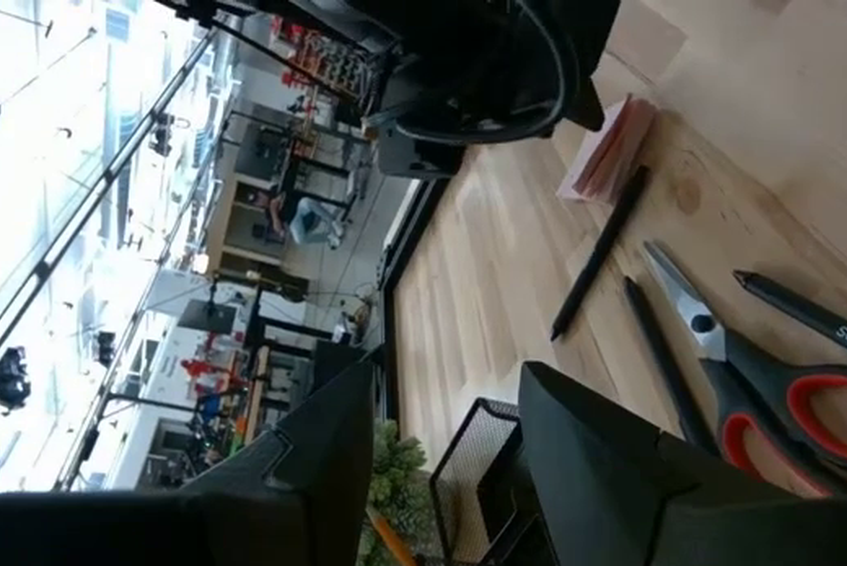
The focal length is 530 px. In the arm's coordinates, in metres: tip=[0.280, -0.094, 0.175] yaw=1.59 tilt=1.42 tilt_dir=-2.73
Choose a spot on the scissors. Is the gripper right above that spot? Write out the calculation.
Scissors: at (766, 389)
Going straight down, the gripper lands: right of the image
Error right in the image ≈ -0.042 m
Error up in the image ≈ 0.079 m
Image right, in the arm's axes = (cos(yaw), sin(yaw)) = (cos(1.59), sin(1.59)) = (-0.019, 1.000)
Image up, in the arm's axes = (-sin(yaw), cos(yaw)) = (-1.000, -0.019)
Move = error right × image right + error up × image up = -0.042 × (-0.019, 1.000) + 0.079 × (-1.000, -0.019) = (-0.078, -0.044) m
Goal = tip + move = (0.280, -0.094) + (-0.078, -0.044) = (0.202, -0.138) m
Distance to move = √((-0.078)² + (-0.044)²) = 0.090 m
Lined up (within 0.02 m)? 0.090 ≥ 0.02, so no
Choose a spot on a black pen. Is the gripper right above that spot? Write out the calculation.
Black pen: at (636, 186)
Going straight down, the gripper lands: right of the image
Error right in the image ≈ -0.045 m
Error up in the image ≈ 0.251 m
Image right, in the arm's axes = (cos(yaw), sin(yaw)) = (cos(1.59), sin(1.59)) = (-0.019, 1.000)
Image up, in the arm's axes = (-sin(yaw), cos(yaw)) = (-1.000, -0.019)
Move = error right × image right + error up × image up = -0.045 × (-0.019, 1.000) + 0.251 × (-1.000, -0.019) = (-0.250, -0.050) m
Goal = tip + move = (0.280, -0.094) + (-0.250, -0.050) = (0.030, -0.144) m
Distance to move = √((-0.250)² + (-0.050)²) = 0.255 m
Lined up (within 0.02 m)? 0.255 ≥ 0.02, so no
